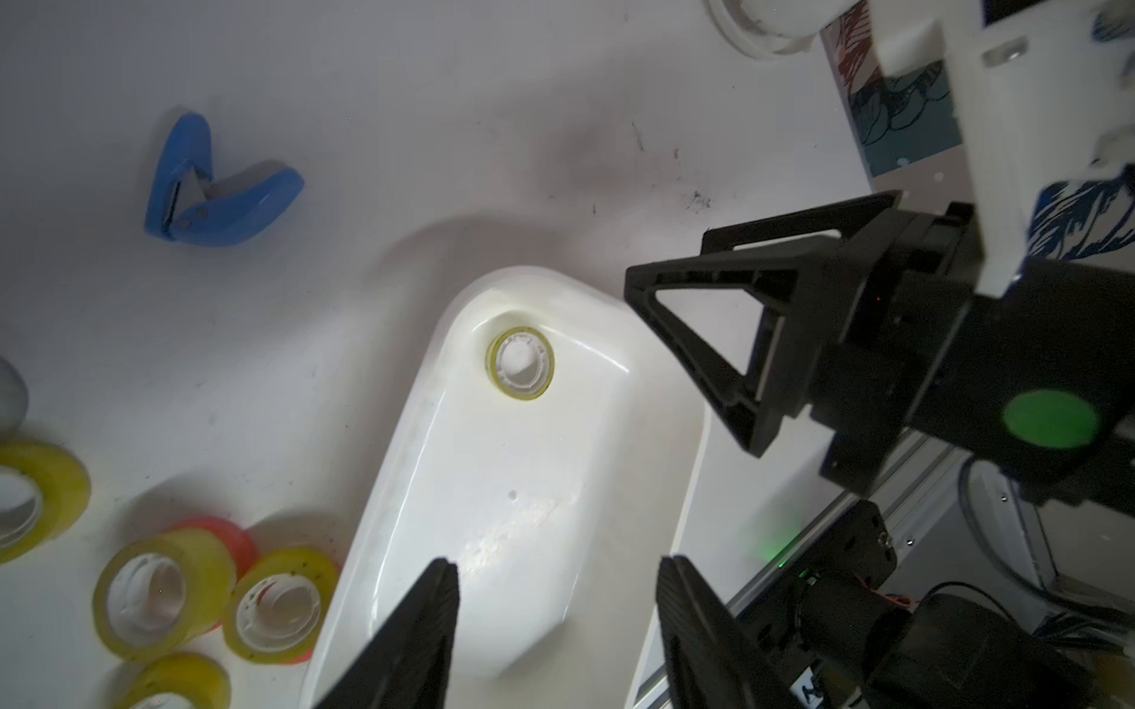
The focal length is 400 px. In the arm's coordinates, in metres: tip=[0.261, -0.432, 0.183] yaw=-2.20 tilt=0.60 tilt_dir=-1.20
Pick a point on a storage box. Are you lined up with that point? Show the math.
Storage box: pixel (528, 480)
Going straight down, the gripper lands at: (470, 440)
Gap right in the image: about 0.038 m
Gap up in the image: about -0.028 m
Image right, in the arm's axes = (cos(yaw), sin(yaw)) = (cos(-2.20), sin(-2.20)) = (-0.589, -0.808)
Image up, in the arm's axes = (-sin(yaw), cos(yaw)) = (0.808, -0.589)
Move = gap right * image right + gap up * image up = 0.038 * (-0.589, -0.808) + (-0.028) * (0.808, -0.589) = (-0.045, -0.014) m
New position = tip + move = (0.261, -0.432) + (-0.045, -0.014) = (0.216, -0.446) m
Distance to move = sqrt((-0.045)^2 + (-0.014)^2) = 0.047 m
Lined up (within 0.02 m)? 0.047 >= 0.02, so no
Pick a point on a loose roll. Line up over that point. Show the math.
Loose roll: pixel (162, 592)
Going straight down, the gripper lands at: (470, 440)
Gap right in the image: about -0.145 m
Gap up in the image: about -0.055 m
Image right, in the arm's axes = (cos(yaw), sin(yaw)) = (cos(-2.20), sin(-2.20)) = (-0.589, -0.808)
Image up, in the arm's axes = (-sin(yaw), cos(yaw)) = (0.808, -0.589)
Move = gap right * image right + gap up * image up = -0.145 * (-0.589, -0.808) + (-0.055) * (0.808, -0.589) = (0.041, 0.150) m
New position = tip + move = (0.261, -0.432) + (0.041, 0.150) = (0.302, -0.282) m
Distance to move = sqrt(0.041^2 + 0.150^2) = 0.156 m
Lined up already (within 0.02 m)? 0.156 >= 0.02, so no
